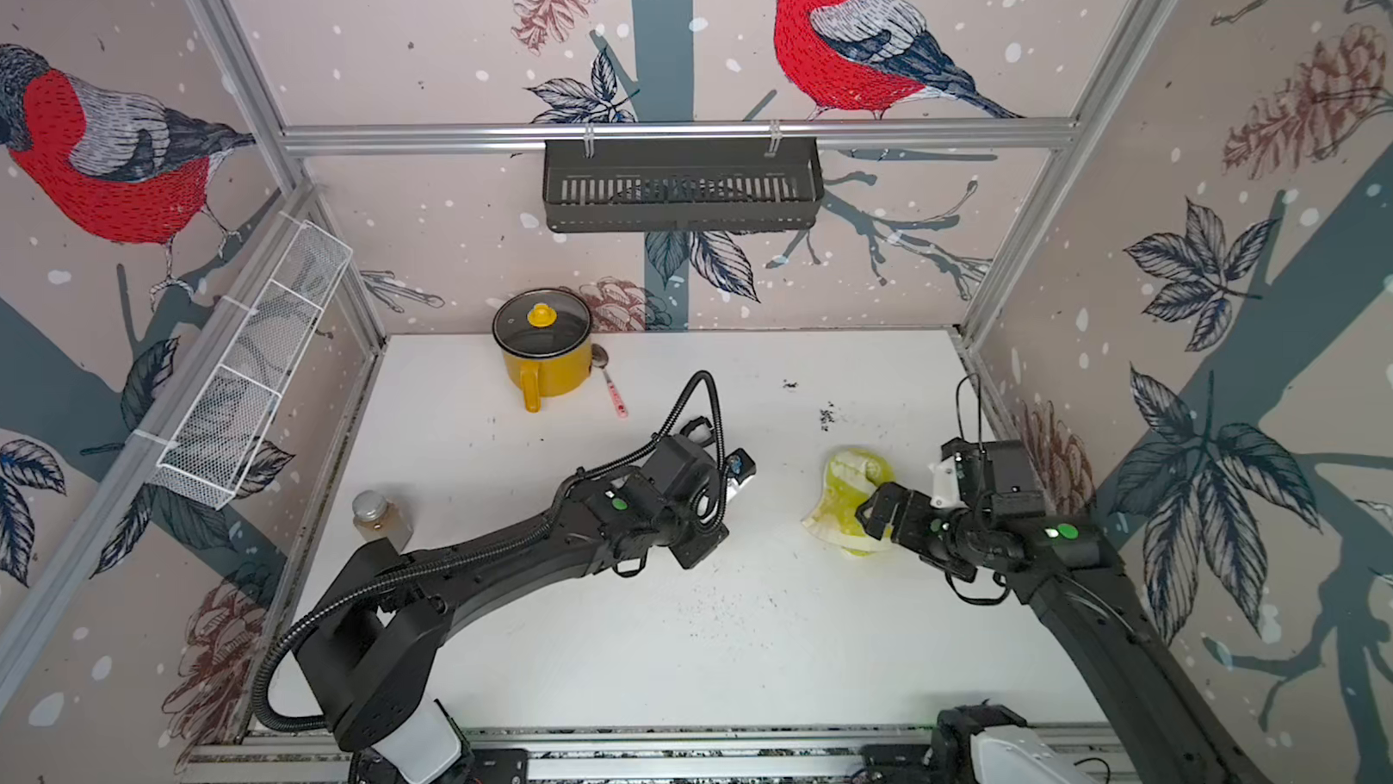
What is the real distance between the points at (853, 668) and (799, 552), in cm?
17.1
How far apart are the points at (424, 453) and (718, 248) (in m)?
0.631
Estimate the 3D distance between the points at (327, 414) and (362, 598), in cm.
79.6
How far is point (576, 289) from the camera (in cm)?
120.3
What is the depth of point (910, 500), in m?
0.705
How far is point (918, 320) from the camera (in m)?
1.264
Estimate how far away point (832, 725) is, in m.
0.801
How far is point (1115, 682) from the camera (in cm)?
46.1
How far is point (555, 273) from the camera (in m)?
1.165
